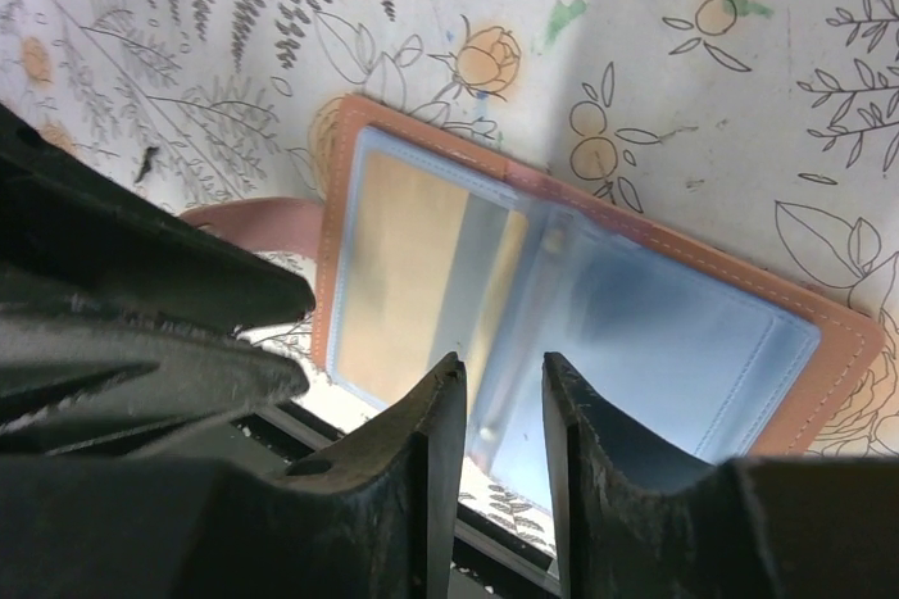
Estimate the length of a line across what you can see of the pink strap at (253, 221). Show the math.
True size: about 4.5 cm
Endpoints: (185, 212), (321, 231)
Size in pixels = sqrt((321 - 185)^2 + (231 - 212)^2) = 137 px
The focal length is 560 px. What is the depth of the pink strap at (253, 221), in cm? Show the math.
Distance = focal length * true size / size in pixels = 560 * 4.5 / 137 = 18.4 cm
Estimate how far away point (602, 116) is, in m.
0.139
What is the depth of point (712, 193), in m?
0.134
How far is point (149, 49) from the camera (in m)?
0.203
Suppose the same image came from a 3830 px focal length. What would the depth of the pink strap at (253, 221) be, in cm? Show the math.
Distance = focal length * true size / size in pixels = 3830 * 4.5 / 137 = 125.8 cm
